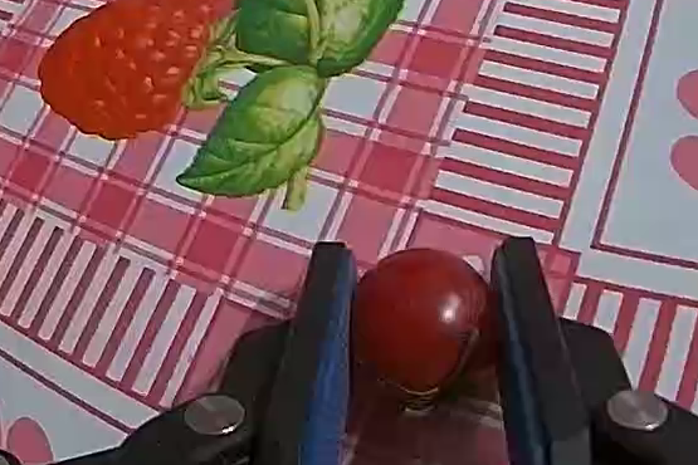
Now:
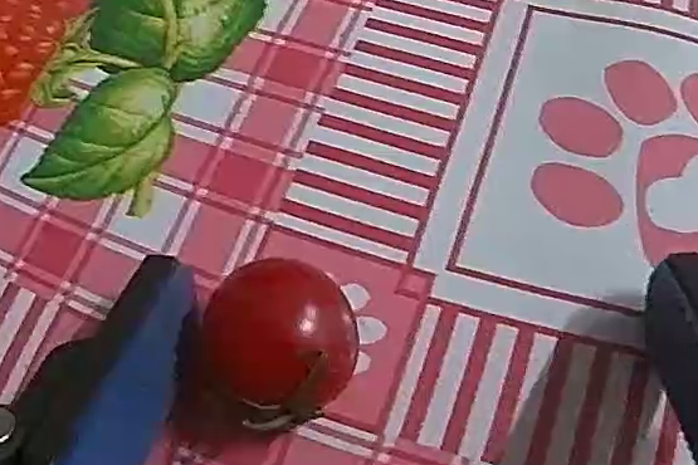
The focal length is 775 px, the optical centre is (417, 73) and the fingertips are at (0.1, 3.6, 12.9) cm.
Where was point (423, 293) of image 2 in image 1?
[568, 272]
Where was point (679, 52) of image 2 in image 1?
out of view
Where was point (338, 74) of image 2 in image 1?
[480, 61]
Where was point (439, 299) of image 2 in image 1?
[584, 277]
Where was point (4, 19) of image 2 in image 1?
[149, 26]
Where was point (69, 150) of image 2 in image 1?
[222, 149]
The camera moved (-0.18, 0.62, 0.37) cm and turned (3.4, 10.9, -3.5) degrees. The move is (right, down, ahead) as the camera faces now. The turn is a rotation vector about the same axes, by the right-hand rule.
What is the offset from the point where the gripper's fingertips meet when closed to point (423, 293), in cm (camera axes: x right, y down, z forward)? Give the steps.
Same point in image 1: (568, 272)
Lens distortion: small
Without the rotation = (568, 272) rotated by (-3.4, -10.9, 3.5) degrees = (406, 322)
Parallax in y = 322 - 293 = 29 px
Pixels from centre = 322 - 73 = 249 px
Depth = (focal length · move down - pixels from centre · move ahead) / parallax = (775 · 0.62 - 249 · 0.37) / 29 = (480.5 - 92.13) / 29 = 388.37 / 29 = 13.4 cm
Right of the camera = (x - centre x) · depth / focal length = (423 - 417) · 13.4 / 775 = 0.1 cm
Down from the camera = (y - centre y) · depth / focal length = (293 - 73) · 13.4 / 775 = 3.8 cm
Offset = (right, down, depth) - fingertips = (0.1, 3.8, 13.4) - (0.1, 3.6, 12.9) = (0.0, 0.2, 0.5) cm
Between the fingers? yes
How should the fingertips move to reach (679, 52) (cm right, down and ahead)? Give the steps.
Same point in image 1: out of view, so can't triangulate
Depth ≈ 15.7 cm
Right of the camera ≈ 5.5 cm
Down from the camera ≈ -0.5 cm
Offset = (right, down, depth) - fingertips = (5.5, -0.5, 15.7) - (0.1, 3.6, 12.9) = (5.4, -4.1, 2.8) cm
Between the fingers? no
